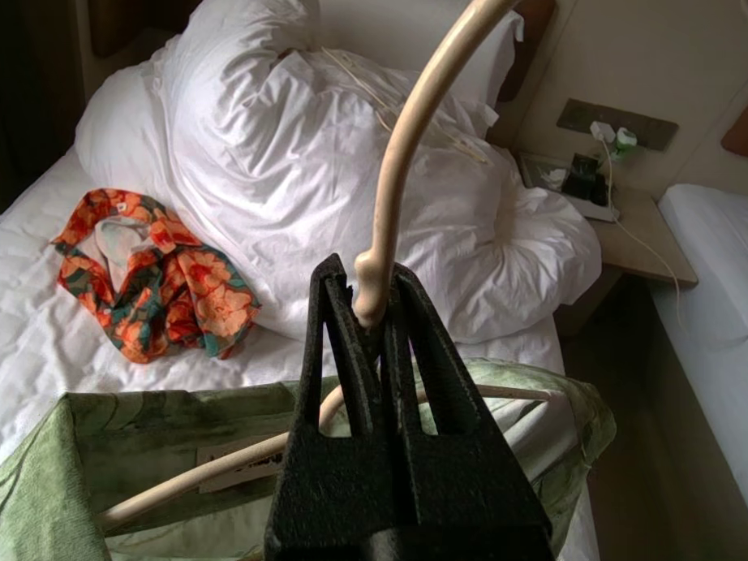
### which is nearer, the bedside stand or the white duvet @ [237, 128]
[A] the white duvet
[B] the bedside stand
A

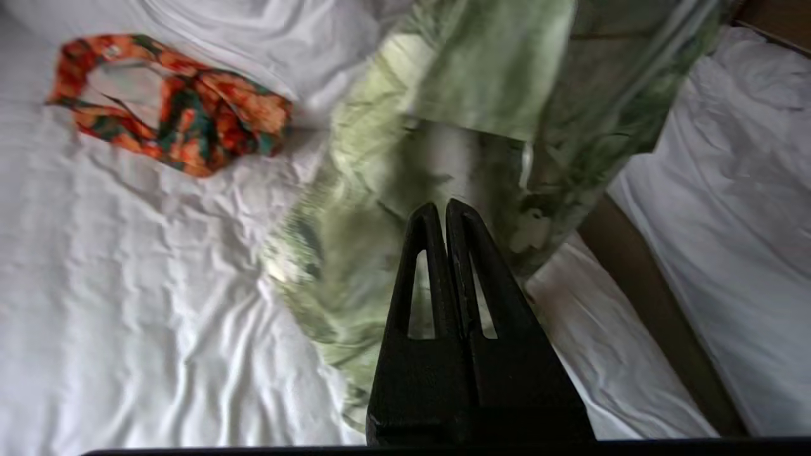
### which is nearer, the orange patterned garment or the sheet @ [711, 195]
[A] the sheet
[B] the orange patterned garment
B

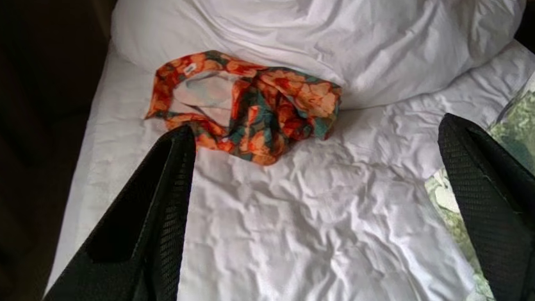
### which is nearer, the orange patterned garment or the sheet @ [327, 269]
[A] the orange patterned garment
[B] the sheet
B

